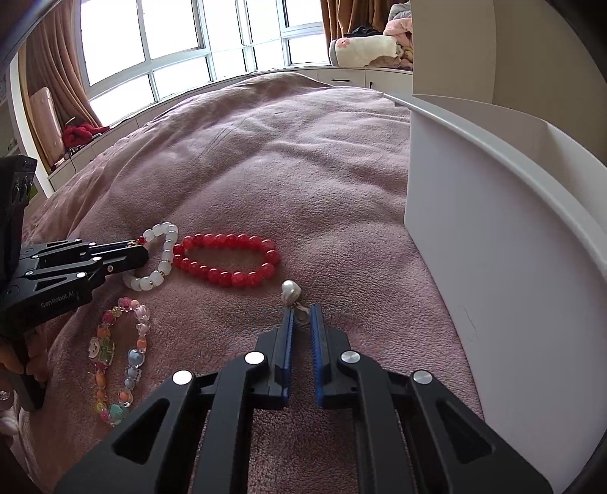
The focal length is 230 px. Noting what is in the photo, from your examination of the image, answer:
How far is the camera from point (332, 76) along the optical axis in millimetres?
1219

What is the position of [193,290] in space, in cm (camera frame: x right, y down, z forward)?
(-7.1, 2.4, 13.8)

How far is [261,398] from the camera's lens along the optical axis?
0.202 feet

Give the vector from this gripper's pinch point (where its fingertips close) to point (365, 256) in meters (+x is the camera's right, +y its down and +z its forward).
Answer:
(0.038, -0.034, 0.013)

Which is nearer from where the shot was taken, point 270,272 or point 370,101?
point 270,272

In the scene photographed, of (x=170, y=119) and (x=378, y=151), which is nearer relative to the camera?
(x=378, y=151)

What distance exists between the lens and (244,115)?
0.337 m

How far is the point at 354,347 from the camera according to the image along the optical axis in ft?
0.343

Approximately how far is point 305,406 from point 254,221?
13.0cm

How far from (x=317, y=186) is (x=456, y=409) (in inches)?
7.19

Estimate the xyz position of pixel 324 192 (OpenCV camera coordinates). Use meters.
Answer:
(0.017, -0.050, 0.185)

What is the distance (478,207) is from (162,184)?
10.91 inches

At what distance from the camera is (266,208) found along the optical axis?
18.0 cm

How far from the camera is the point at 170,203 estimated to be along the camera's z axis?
20.4 cm

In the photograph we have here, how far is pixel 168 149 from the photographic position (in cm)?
28.4

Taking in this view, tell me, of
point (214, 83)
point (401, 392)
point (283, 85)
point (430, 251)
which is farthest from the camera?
point (214, 83)

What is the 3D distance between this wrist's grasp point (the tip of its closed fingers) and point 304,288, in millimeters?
17

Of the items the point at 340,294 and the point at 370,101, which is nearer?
the point at 340,294

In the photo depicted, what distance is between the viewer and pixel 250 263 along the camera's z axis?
0.483ft

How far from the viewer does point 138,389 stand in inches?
3.67

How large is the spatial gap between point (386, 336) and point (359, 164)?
0.163m

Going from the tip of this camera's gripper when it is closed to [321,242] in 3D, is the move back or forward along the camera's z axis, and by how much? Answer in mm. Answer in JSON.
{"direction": "forward", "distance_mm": 25}

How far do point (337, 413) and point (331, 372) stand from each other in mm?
33

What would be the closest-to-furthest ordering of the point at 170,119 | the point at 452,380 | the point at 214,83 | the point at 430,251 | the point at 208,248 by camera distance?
the point at 452,380 → the point at 430,251 → the point at 208,248 → the point at 170,119 → the point at 214,83

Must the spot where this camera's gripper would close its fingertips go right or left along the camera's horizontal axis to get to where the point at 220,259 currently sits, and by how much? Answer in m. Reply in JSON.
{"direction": "left", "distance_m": 0.058}

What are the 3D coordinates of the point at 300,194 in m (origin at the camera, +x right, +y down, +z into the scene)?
(-0.003, -0.048, 0.186)

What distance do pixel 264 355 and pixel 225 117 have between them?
0.427m
